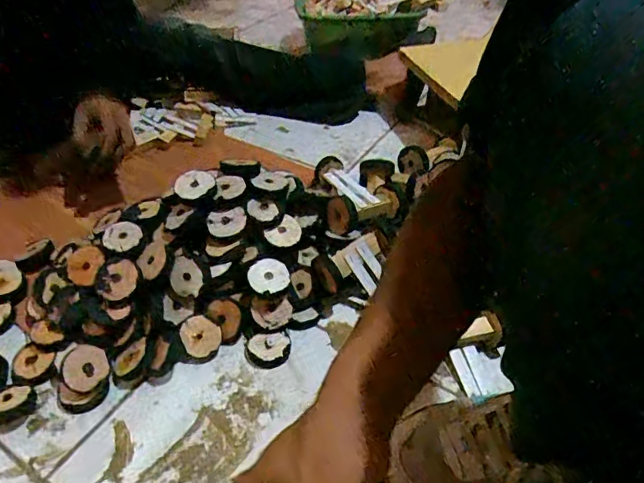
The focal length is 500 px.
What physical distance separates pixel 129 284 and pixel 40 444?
0.591ft

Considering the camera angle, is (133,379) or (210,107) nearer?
(133,379)

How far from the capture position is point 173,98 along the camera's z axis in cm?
95.1

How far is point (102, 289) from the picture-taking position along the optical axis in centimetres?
52.8

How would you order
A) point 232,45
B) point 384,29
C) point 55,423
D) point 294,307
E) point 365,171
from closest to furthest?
point 55,423 < point 294,307 < point 365,171 < point 232,45 < point 384,29

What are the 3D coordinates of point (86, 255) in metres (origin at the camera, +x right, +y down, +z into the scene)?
(-0.272, 0.016, 0.555)

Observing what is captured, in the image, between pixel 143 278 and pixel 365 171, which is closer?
pixel 143 278

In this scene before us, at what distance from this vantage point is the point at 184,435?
49.9cm

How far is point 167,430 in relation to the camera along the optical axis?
19.82 inches

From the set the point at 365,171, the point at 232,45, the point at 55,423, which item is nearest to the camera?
the point at 55,423

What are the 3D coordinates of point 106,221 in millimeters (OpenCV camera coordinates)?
(-290, -28, 646)

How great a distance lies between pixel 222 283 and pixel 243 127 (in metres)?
0.471

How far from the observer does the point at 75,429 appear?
494 mm

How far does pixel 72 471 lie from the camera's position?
18.24 inches

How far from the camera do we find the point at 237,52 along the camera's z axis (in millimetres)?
930

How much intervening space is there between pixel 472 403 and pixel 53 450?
41.2 cm

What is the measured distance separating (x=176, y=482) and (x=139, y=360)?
13.4 centimetres

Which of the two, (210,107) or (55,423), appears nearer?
(55,423)

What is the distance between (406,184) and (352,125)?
29.8 centimetres

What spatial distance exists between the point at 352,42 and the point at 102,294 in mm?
734

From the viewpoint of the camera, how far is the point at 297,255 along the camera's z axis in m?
0.625

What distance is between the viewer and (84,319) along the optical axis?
21.26 inches

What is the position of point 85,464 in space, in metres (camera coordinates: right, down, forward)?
(-0.230, 0.218, 0.469)
